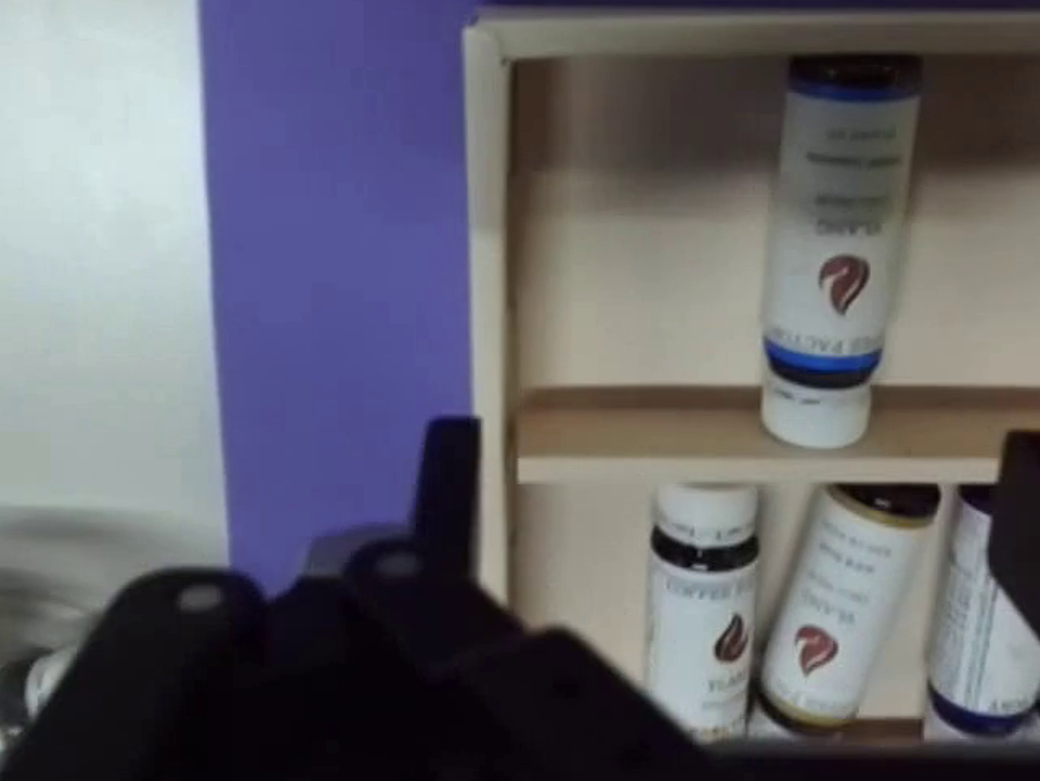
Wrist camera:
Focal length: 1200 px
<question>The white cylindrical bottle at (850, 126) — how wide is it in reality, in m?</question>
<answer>Something like 0.025 m.</answer>
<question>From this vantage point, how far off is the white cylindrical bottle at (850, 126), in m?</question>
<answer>Close to 0.221 m.</answer>
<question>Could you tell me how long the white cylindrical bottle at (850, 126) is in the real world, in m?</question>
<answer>It comes to about 0.080 m.</answer>
